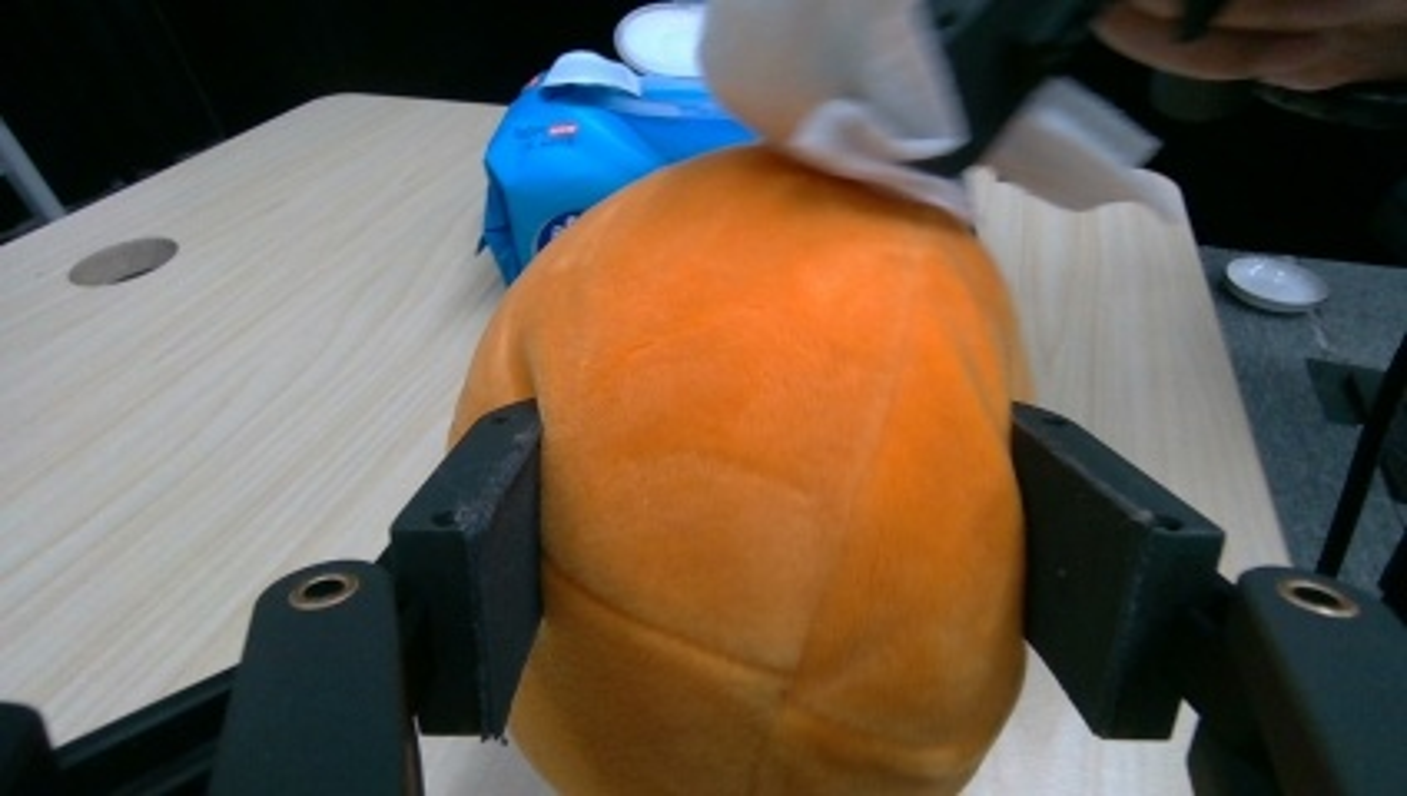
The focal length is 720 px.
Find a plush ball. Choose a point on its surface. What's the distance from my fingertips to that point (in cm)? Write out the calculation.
Where the fingertips would meet: pixel (764, 446), depth ≈ 11.4 cm
Plush ball: pixel (754, 330), depth ≈ 7.7 cm
Ahead = object depth − fingertip depth = 7.7 − 11.4 = -3.7 cm
Right of the fingertips ≈ -0.4 cm
Down from the fingertips ≈ -1.5 cm
Distance = √(ahead² + right² + down²) = √((-3.7)² + (-0.4)² + (-1.5)²) = 4.0 cm
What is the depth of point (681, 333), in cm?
8.0
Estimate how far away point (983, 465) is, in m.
0.08
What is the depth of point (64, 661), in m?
0.20
